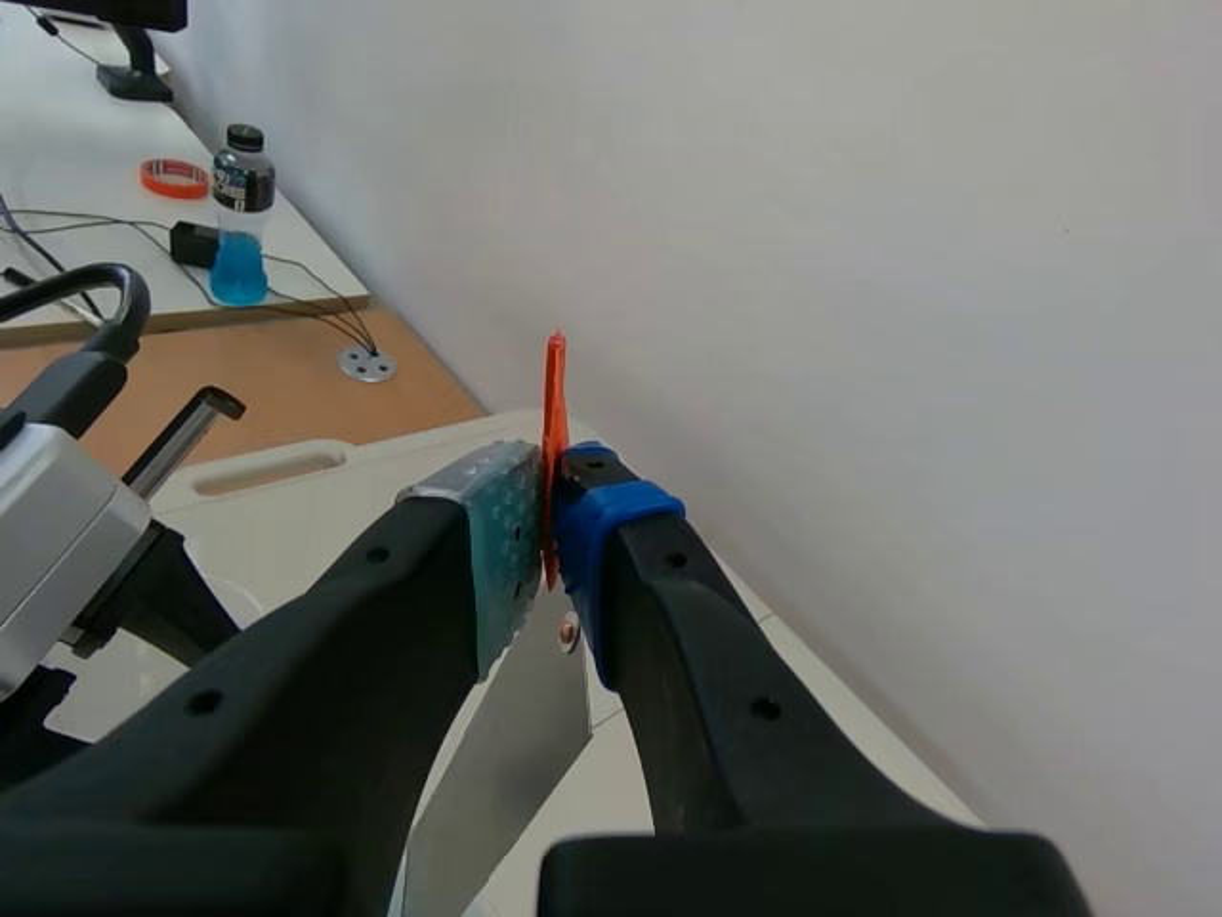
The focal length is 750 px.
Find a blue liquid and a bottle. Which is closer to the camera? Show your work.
Blue liquid: pixel (239, 277), depth ≈ 97.1 cm
Bottle: pixel (243, 176), depth ≈ 87.4 cm
Compare the depths: 87.4 < 97.1
Closer to the camera: bottle
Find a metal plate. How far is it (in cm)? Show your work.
Pixel: (358, 363)
Endpoints: (338, 358), (394, 372)
Apparent span = sqrt((394 - 338)^2 + (372 - 358)^2) = 58 px
True span ≈ 7.3 cm
Depth = focal length * true span / apparent span = 750 * 7.3 / 58 = 94.4 cm
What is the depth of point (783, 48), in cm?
60.0
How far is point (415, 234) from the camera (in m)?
1.02
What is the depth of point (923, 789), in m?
0.49
